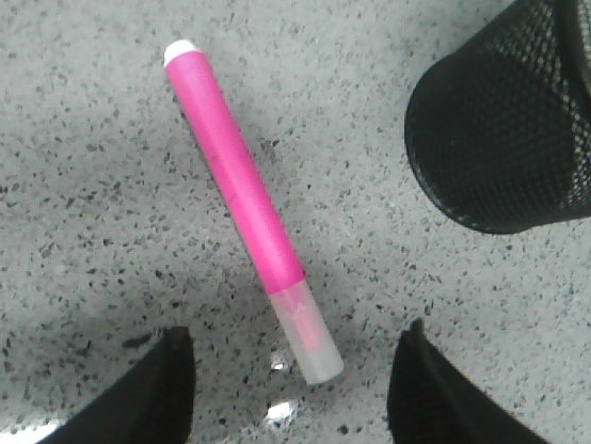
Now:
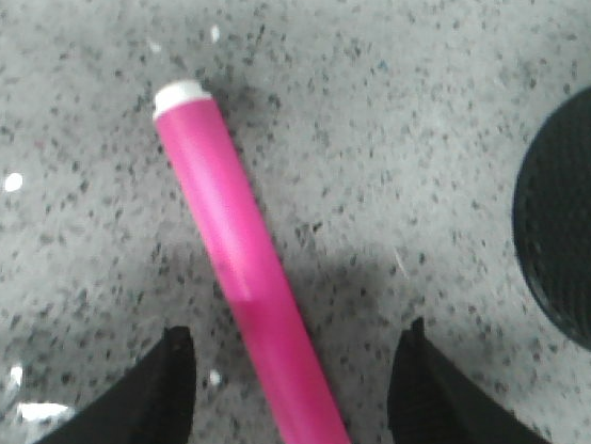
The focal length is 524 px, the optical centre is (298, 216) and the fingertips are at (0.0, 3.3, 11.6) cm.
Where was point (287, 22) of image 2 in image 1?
[249, 11]
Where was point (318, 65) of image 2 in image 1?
[270, 38]
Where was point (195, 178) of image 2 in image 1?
[195, 101]
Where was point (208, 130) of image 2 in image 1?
[202, 70]
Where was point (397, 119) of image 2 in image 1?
[324, 74]
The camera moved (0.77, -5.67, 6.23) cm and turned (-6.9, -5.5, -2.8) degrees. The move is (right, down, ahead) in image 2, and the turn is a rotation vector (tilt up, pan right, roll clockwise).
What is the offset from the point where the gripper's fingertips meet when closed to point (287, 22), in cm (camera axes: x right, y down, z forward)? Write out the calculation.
Same point in image 1: (249, 11)
Lens distortion: small
With the camera's turn undone = (249, 11) rotated by (6.9, 5.5, 2.8) degrees = (310, -66)
Shift in y = -66 − 22 = -88 px
Pixels from centre = -66 − 216 = -282 px
Depth = (focal length × move down − pixels from centre × move ahead) ÷ shift = (524 × (-5.67) − (-282) × 6.23) ÷ (-88) = (-2971.08 − (-1756.86)) ÷ (-88) = -1214.22 ÷ (-88) = 13.8 cm
Right of the camera = (x − centre x) × depth ÷ focal length = (287 − 298) × 13.8 ÷ 524 = -0.3 cm
Down from the camera = (y − centre y) × depth ÷ focal length = (22 − 216) × 13.8 ÷ 524 = -5.1 cm
From the fingertips = (right, down, depth) − fingertips = (-0.3, -5.1, 13.8) − (0.0, 3.3, 11.6) = (-0.3, -8.4, 2.2) cm
Between the fingers? no
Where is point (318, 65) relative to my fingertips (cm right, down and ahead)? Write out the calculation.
Same point in image 1: (270, 38)
Lens distortion: small
With the camera's turn undone = (270, 38) rotated by (6.9, 5.5, 2.8) degrees = (331, -36)
Shift in y = -36 − 65 = -101 px
Pixels from centre = -36 − 216 = -252 px
Depth = (focal length × move down − pixels from centre × move ahead) ÷ shift = (524 × (-5.67) − (-252) × 6.23) ÷ (-101) = (-2971.08 − (-1569.96)) ÷ (-101) = -1401.12 ÷ (-101) = 13.9 cm
Right of the camera = (x − centre x) × depth ÷ focal length = (318 − 298) × 13.9 ÷ 524 = 0.5 cm
Down from the camera = (y − centre y) × depth ÷ focal length = (65 − 216) × 13.9 ÷ 524 = -4.0 cm
From the fingertips = (right, down, depth) − fingertips = (0.5, -4.0, 13.9) − (0.0, 3.3, 11.6) = (0.5, -7.3, 2.3) cm
Between the fingers? no
